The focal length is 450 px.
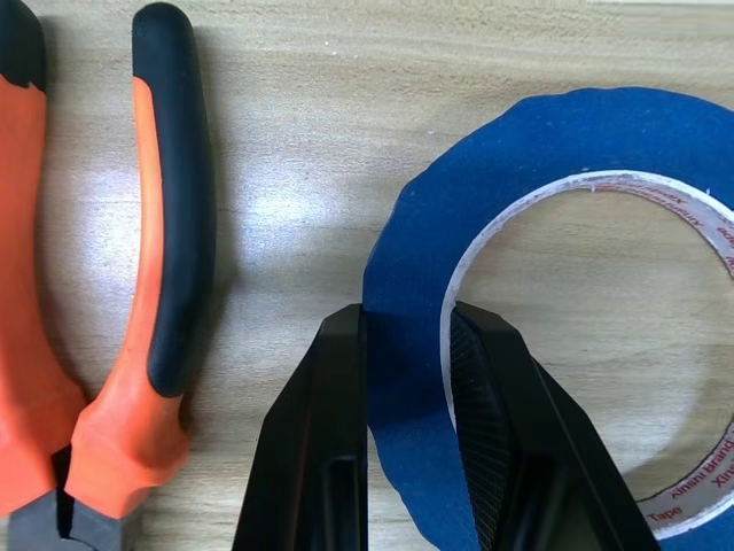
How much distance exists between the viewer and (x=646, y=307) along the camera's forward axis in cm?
11.2

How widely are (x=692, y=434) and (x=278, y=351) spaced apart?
0.106m

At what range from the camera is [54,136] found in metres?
0.103

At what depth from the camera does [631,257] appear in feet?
0.360

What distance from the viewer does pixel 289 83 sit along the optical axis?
10.6cm

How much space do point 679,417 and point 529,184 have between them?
0.241 ft

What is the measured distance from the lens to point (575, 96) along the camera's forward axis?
0.097 m

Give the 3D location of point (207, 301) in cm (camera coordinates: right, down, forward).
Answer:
(-3.3, 0.6, 9.6)

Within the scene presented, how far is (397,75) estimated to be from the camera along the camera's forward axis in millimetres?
107

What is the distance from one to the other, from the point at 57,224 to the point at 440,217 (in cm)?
8.8

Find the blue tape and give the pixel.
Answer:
[551, 195]

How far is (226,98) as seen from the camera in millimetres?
105

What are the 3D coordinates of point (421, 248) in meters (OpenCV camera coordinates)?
(0.013, -0.006, 0.096)

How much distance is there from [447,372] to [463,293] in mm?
21

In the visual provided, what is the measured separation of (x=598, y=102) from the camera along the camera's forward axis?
3.81 inches
